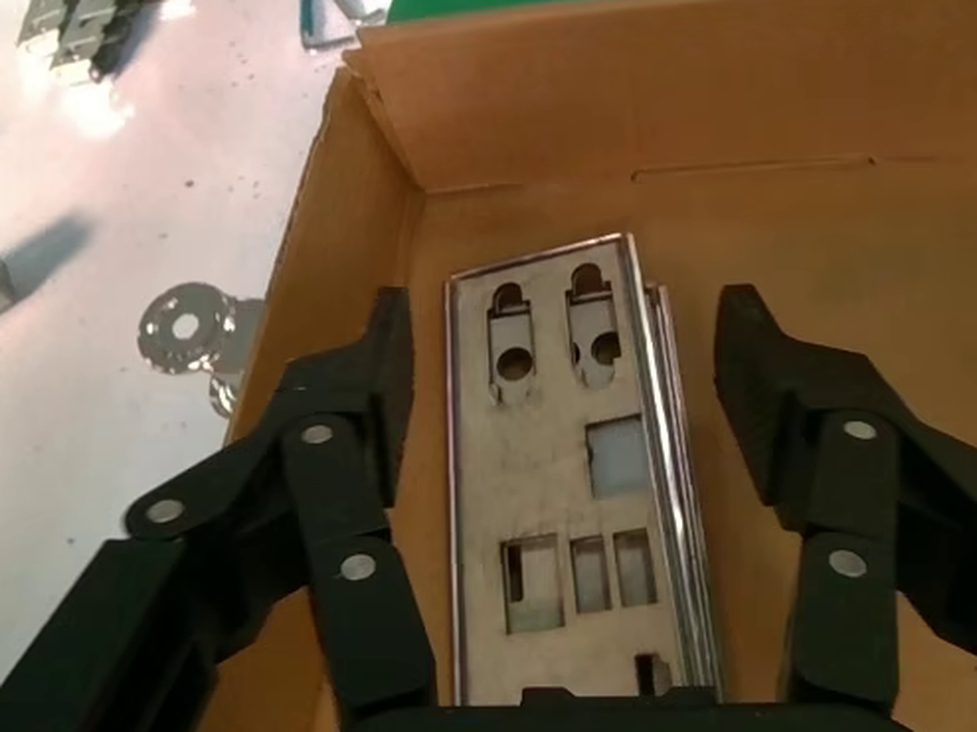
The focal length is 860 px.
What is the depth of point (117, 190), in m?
0.440
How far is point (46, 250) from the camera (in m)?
0.431
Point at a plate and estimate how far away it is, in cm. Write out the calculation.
Pixel: (574, 457)
Edge pixels: (452, 472), (689, 466)
Size in pixels = √((689 − 452)² + (472 − 466)²) = 237 px
Real size ≈ 5.1 cm
Distance from the camera = focal length × real size ÷ size in pixels = 860 × 5.1 ÷ 237 = 18.5 cm
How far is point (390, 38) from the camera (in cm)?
20.3
